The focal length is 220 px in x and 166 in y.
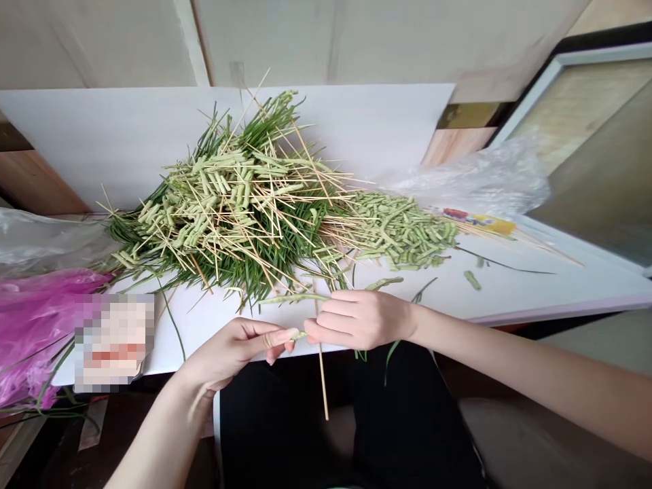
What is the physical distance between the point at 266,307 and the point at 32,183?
797mm

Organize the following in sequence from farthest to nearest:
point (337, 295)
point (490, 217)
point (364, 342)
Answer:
point (490, 217), point (337, 295), point (364, 342)

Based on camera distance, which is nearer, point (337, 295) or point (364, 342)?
point (364, 342)

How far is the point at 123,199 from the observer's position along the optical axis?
114.1 centimetres

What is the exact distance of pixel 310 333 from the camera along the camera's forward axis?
22.2 centimetres

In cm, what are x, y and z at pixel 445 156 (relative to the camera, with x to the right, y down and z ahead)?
(34.7, -35.3, 75.8)

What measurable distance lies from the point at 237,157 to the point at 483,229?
2.018 feet

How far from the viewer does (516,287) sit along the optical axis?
1.520 ft

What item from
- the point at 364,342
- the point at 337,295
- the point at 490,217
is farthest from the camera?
the point at 490,217

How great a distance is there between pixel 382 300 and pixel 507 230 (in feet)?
1.85

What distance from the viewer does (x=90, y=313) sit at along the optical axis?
1.020 ft

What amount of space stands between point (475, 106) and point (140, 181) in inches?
63.29

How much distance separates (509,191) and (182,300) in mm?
838

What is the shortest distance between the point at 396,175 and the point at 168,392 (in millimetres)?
773

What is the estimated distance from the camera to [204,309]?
0.32 m

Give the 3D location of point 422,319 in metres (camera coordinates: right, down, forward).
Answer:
(0.097, 0.105, 0.252)

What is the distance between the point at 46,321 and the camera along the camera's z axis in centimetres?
24.7

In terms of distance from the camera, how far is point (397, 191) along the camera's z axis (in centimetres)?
65.3

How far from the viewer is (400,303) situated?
0.26m

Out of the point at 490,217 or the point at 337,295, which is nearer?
the point at 337,295

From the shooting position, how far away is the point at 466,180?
59.0cm

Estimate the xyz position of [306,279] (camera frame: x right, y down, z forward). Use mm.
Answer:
(-40, 88, 408)
